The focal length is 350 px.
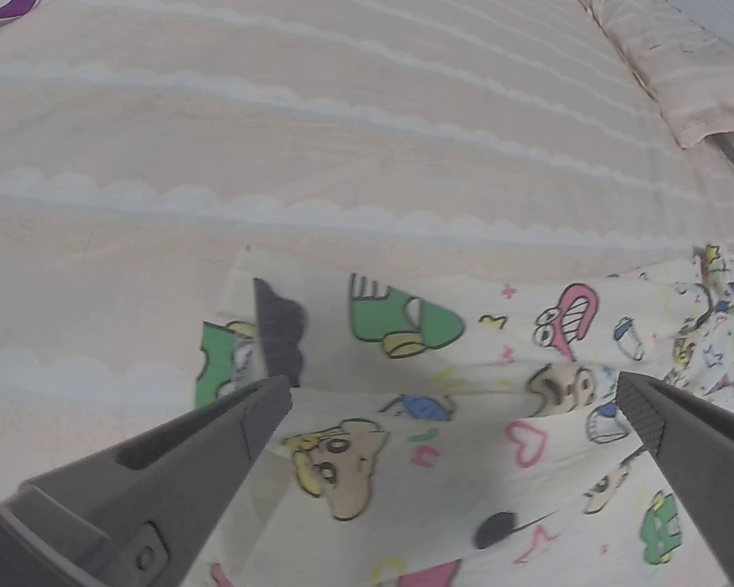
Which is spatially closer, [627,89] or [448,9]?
[448,9]

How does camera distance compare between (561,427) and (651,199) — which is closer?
(561,427)

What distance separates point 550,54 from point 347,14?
0.282 m

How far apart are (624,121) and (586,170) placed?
0.193m

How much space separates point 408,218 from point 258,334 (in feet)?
0.324

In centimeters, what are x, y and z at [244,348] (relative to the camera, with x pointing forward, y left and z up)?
(12.4, 4.3, -2.0)

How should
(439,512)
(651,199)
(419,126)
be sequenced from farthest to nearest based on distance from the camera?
(651,199) → (419,126) → (439,512)

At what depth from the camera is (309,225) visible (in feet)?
0.540

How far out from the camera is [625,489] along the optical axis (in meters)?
0.144

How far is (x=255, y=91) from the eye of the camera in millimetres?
180

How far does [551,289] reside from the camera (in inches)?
6.45

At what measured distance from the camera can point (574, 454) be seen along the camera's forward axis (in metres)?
0.137

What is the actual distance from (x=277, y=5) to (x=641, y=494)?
0.407 m

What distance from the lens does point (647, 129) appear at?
1.134ft

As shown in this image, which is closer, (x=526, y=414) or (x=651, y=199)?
(x=526, y=414)

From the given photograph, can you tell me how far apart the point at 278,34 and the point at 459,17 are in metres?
0.222

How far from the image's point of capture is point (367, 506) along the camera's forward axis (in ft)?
0.394

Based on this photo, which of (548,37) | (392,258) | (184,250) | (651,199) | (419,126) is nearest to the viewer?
(184,250)

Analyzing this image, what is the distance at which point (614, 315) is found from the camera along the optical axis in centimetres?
18.9

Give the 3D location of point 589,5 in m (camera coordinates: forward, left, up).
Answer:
(0.499, -0.484, 0.644)

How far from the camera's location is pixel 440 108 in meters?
0.222

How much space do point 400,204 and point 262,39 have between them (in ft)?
0.496

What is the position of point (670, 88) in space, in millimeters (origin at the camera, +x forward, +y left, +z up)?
(393, -536, 349)
